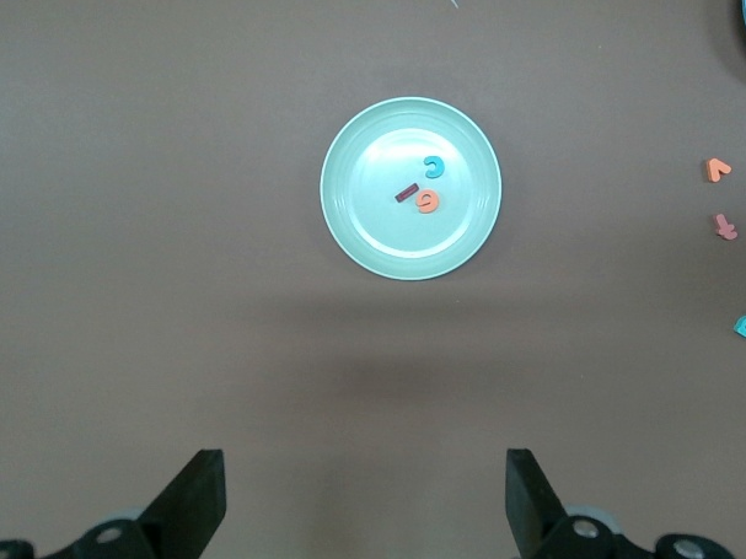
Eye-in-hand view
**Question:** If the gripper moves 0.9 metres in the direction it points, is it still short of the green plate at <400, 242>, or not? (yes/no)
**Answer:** No

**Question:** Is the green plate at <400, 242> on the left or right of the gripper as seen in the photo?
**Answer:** Confirmed: right.

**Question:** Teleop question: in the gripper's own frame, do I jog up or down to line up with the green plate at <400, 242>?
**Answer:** It's up.

